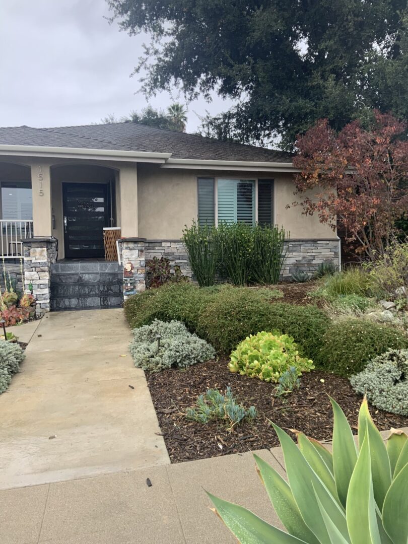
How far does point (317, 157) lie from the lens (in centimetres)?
890

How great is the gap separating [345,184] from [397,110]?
4.81 meters

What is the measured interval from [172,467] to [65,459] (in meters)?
0.70

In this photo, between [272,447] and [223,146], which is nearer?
[272,447]

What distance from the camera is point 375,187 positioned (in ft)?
27.8

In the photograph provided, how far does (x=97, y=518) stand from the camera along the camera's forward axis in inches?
72.0

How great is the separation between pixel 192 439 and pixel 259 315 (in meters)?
1.96

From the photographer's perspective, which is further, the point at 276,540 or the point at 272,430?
the point at 272,430

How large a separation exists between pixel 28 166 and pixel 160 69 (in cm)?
860

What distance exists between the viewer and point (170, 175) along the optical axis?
953cm

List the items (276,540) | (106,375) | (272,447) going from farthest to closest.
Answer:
(106,375) > (272,447) > (276,540)

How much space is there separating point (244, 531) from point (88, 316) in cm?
616

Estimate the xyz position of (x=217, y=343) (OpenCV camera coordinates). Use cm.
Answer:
(16, 81, 427)

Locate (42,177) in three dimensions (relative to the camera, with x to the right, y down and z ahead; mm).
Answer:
(-3520, -2053, 8156)

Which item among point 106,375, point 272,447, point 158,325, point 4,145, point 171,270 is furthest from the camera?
point 171,270

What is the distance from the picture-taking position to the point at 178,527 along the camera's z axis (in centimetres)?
177

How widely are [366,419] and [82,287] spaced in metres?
7.26

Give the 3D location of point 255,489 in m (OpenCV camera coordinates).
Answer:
(0.28, 1.18, 2.04)

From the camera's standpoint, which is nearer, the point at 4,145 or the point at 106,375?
the point at 106,375

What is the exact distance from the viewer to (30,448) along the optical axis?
2525 mm

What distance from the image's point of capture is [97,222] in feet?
36.8

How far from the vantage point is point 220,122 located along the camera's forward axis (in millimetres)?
15984

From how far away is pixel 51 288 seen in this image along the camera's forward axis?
7680mm
